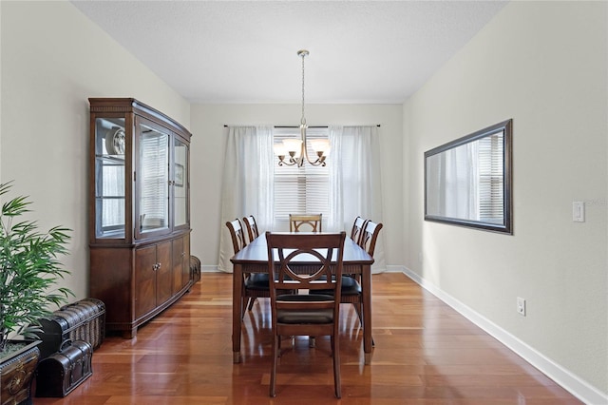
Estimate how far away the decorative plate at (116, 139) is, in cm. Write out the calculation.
Opposite edges: (115, 126), (115, 155)
Real size ≈ 25.0 cm
Size in pixels = 155 - 126 = 29 px
Focal length ≈ 350 px
Distance = focal length * real size / size in pixels = 350 * 25.0 / 29 = 301.7 cm
